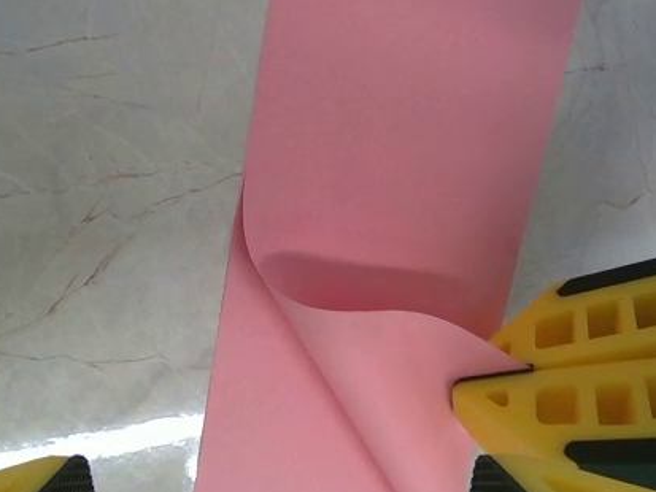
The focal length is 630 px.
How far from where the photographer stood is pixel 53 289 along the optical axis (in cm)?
11.3

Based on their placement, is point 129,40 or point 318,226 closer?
point 129,40

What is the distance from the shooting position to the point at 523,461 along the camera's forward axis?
3.38 inches

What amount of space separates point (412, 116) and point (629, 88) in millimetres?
104

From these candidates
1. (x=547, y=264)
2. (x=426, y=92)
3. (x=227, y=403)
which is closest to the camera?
(x=227, y=403)

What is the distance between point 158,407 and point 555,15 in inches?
6.26

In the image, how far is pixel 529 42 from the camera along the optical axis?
187 millimetres

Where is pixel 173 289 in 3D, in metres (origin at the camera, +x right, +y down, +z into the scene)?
(-0.032, 0.009, 0.128)

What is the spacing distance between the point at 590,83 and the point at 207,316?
14.9 centimetres

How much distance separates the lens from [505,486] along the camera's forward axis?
8.2 cm

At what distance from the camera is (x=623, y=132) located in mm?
225

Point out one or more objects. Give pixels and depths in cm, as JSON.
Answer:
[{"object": "paper", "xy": [412, 107], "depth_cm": 16.2}]

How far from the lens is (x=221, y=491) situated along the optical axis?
14.4 cm

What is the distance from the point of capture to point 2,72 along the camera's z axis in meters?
0.102

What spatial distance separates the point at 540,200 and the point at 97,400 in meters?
0.146

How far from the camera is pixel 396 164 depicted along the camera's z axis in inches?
6.36

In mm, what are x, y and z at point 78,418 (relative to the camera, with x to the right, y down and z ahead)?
(-50, 34, 120)

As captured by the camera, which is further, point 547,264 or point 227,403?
point 547,264
